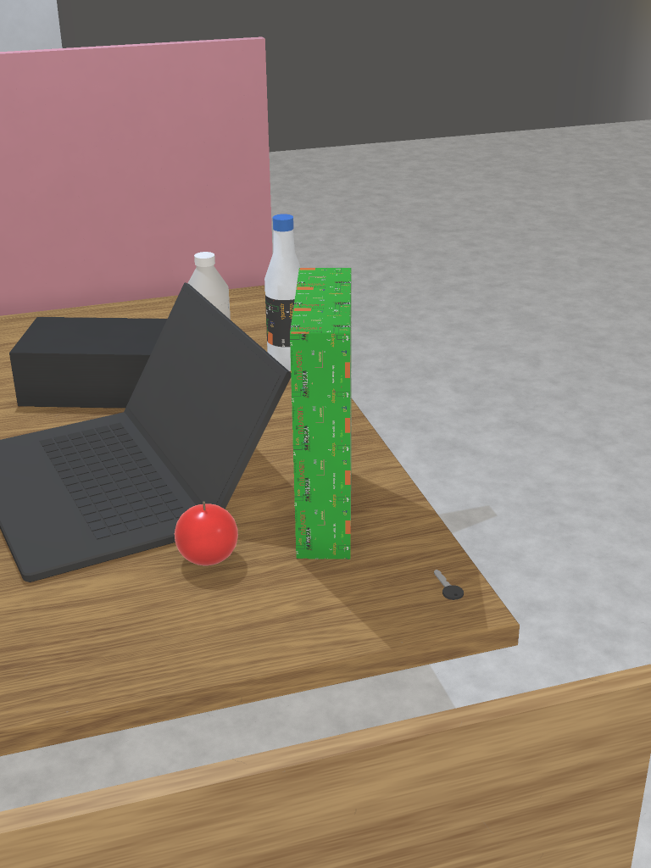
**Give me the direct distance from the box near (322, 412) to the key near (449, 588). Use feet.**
about 0.8 feet

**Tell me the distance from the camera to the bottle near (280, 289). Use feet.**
about 5.3 feet

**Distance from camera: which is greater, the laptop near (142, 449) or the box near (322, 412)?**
the laptop

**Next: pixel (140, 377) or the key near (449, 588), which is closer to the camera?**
the key near (449, 588)

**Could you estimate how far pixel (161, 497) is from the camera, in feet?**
about 4.3 feet

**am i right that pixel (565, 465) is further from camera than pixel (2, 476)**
yes

